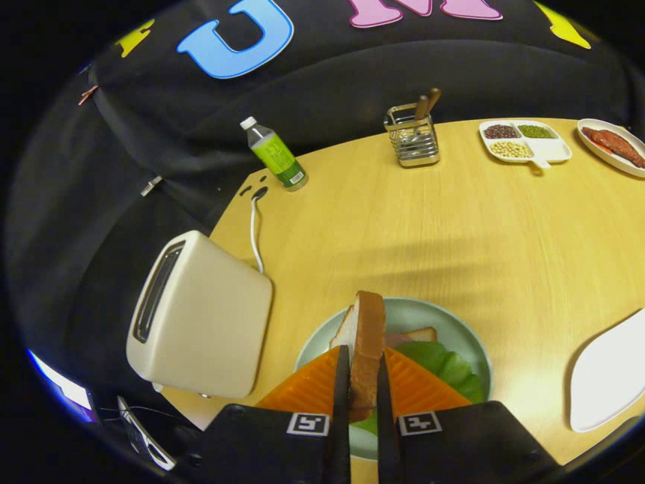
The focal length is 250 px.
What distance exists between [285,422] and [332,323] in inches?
7.43

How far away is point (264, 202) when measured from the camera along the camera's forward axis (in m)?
0.574

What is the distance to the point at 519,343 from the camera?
0.155 m

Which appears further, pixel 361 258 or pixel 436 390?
pixel 361 258

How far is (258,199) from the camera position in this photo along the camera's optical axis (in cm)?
60.9

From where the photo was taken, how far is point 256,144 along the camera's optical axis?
0.460m

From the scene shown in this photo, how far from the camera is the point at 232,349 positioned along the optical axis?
0.247 m

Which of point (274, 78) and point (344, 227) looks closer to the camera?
point (344, 227)

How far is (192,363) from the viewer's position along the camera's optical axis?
0.196 m

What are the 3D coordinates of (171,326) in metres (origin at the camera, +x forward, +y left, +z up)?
(0.192, 0.150, -0.088)

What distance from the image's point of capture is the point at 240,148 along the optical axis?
724 mm

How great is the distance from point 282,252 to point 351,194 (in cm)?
16.5

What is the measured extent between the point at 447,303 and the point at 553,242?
160 millimetres

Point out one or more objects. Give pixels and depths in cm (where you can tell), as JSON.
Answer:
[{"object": "pale green plate", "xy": [418, 312], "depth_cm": 21.5}, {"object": "cream toaster", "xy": [201, 315], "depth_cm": 22.7}, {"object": "white tray", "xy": [616, 370]}, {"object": "green-labelled bottle", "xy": [275, 156], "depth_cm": 48.2}, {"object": "leafy greens", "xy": [440, 360]}]

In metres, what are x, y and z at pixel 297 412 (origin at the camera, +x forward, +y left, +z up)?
(0.071, 0.013, -0.072)

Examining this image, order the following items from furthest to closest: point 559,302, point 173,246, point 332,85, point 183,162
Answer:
point 183,162 > point 332,85 > point 173,246 > point 559,302

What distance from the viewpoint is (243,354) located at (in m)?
0.258

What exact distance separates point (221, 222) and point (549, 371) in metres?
0.733
